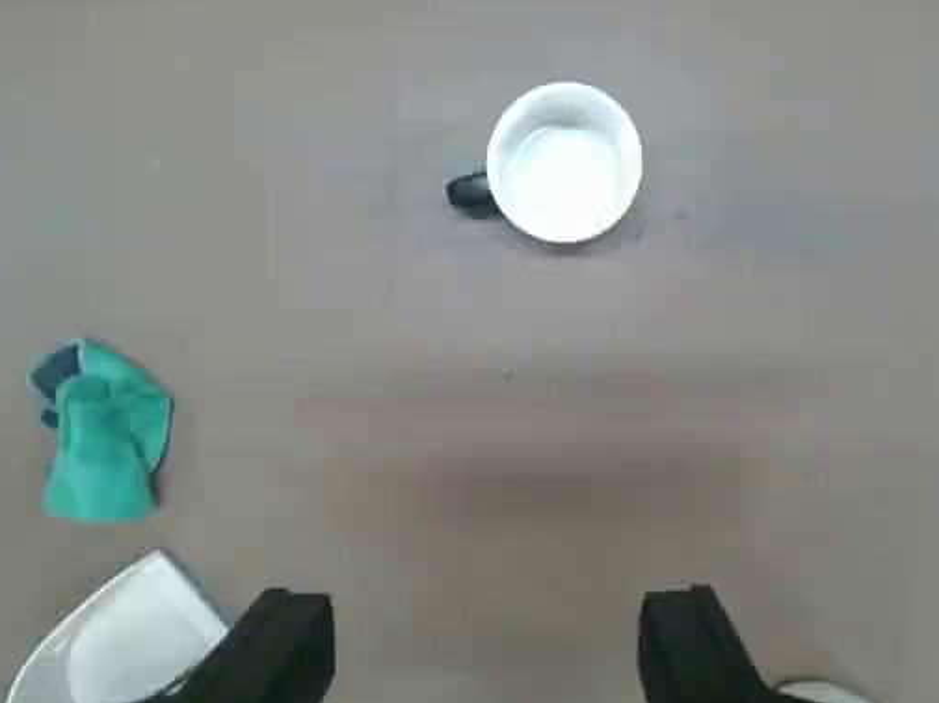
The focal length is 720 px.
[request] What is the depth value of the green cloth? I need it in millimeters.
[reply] 525 millimeters
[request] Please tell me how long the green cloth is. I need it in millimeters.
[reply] 126 millimeters
